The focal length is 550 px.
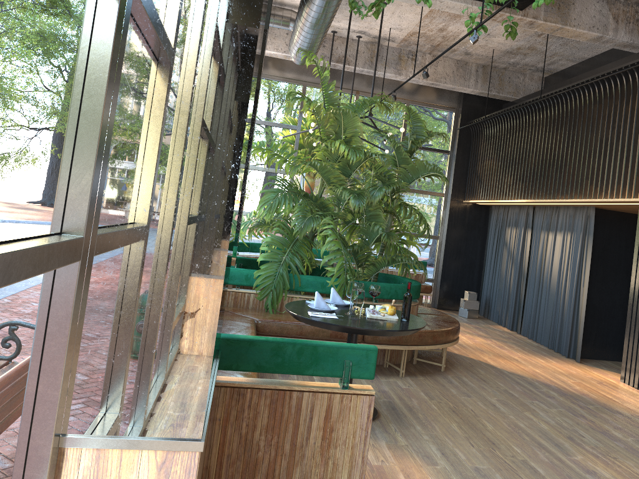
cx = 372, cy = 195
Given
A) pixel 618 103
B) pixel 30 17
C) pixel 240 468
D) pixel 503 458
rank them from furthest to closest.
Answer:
pixel 618 103 → pixel 503 458 → pixel 240 468 → pixel 30 17

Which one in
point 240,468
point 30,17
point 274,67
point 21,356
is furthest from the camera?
point 274,67

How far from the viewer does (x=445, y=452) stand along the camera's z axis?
3718mm

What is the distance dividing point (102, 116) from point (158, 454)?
0.98 meters

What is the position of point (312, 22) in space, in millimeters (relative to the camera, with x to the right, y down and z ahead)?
(-641, -1861, 5953)

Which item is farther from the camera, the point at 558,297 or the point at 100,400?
the point at 558,297

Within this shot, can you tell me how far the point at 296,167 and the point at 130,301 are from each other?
14.1 feet

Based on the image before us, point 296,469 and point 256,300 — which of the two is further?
point 256,300

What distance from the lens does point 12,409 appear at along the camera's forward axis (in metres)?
1.32

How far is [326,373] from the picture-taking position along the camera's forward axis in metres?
2.75

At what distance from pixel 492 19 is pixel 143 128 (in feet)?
18.3

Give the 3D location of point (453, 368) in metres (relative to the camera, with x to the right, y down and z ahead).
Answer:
(0.88, 1.88, 6.01)

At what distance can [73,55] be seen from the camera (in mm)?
1403

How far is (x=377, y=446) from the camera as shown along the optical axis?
12.1 feet

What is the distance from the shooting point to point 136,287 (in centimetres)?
160

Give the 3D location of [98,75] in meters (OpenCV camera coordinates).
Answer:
(-0.75, -0.33, 1.52)

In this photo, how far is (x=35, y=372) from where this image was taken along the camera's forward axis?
1445mm

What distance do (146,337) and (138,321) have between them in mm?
52

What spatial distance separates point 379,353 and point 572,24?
170 inches

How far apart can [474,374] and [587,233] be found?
266 centimetres

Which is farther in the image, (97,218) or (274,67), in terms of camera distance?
(274,67)

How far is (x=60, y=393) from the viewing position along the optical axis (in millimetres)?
1492

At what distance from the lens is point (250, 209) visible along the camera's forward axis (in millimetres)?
9726
